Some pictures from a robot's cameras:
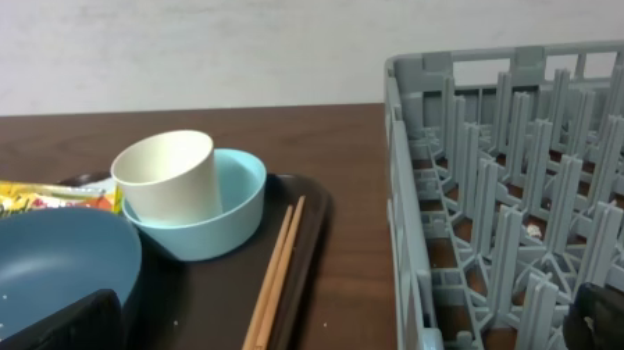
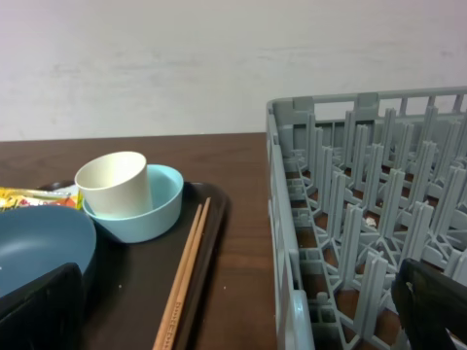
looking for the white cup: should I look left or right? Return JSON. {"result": "left"}
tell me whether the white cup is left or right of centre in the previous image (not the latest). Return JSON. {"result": "left"}
